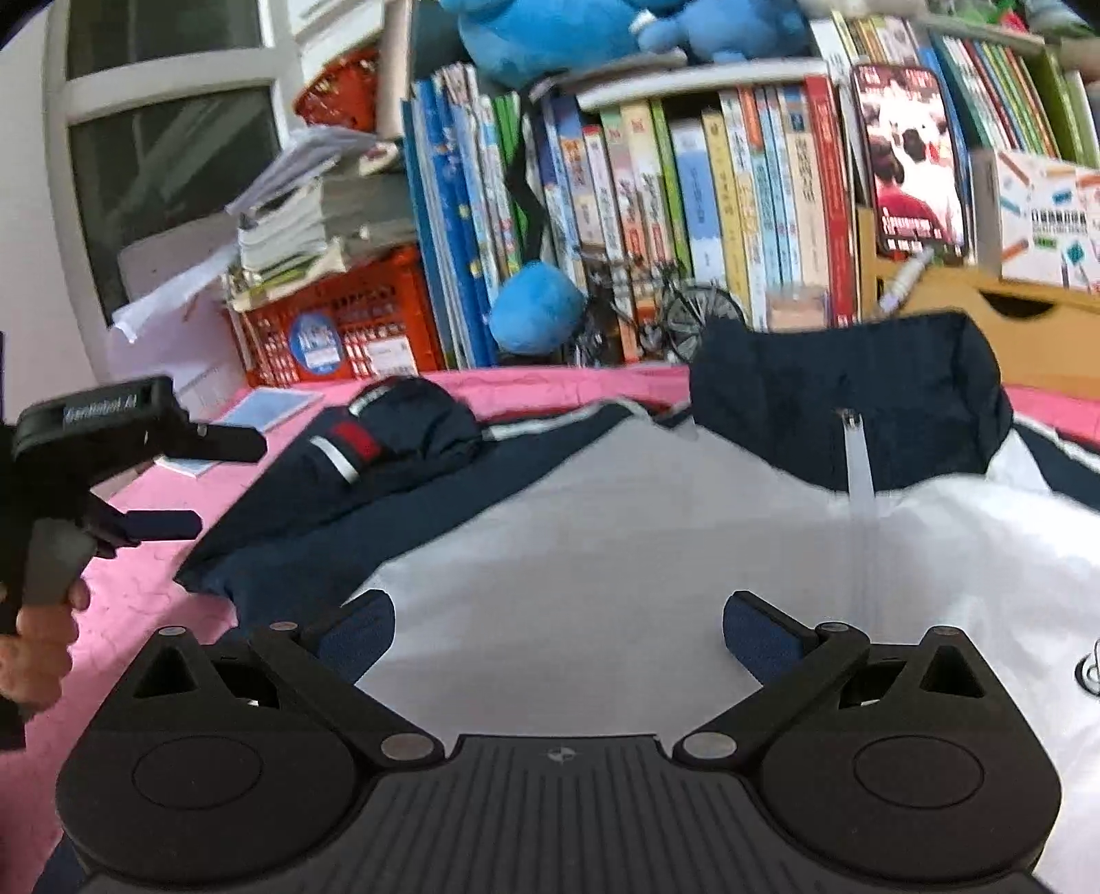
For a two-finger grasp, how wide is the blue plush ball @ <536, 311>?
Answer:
Just about 76 millimeters.
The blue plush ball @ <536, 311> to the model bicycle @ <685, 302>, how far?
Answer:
120 millimeters
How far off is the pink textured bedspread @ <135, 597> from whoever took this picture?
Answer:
It's 250 millimeters away.
